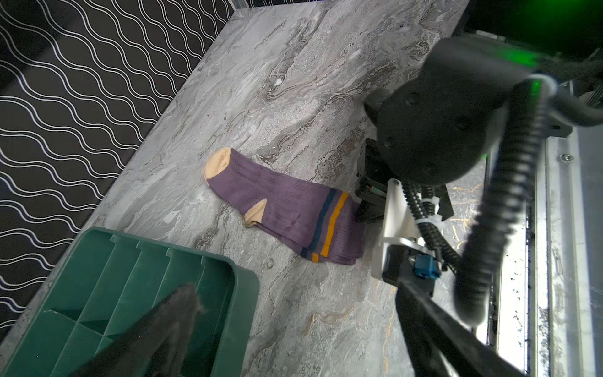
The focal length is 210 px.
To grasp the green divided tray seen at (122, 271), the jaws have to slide left.
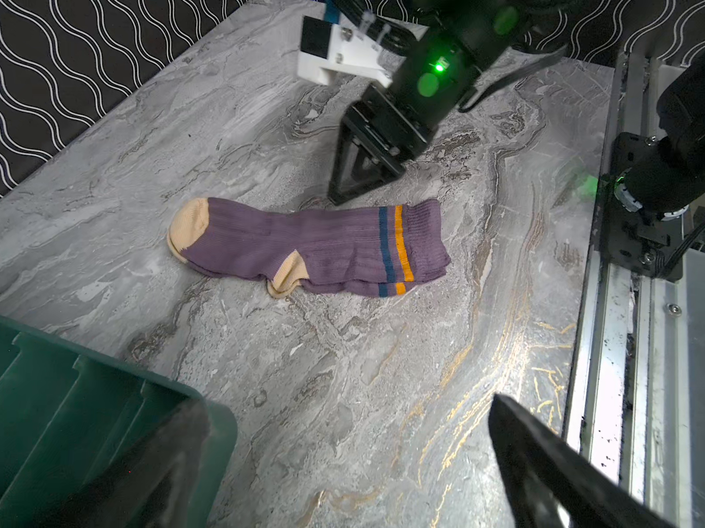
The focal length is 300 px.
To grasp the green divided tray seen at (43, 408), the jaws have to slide left.
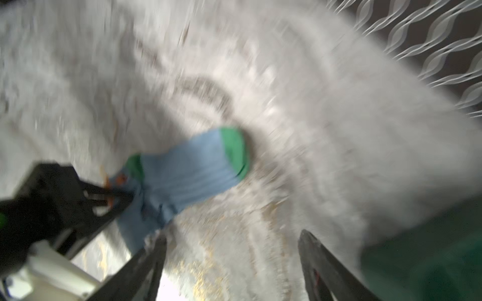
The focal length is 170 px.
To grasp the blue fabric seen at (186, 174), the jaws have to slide left.
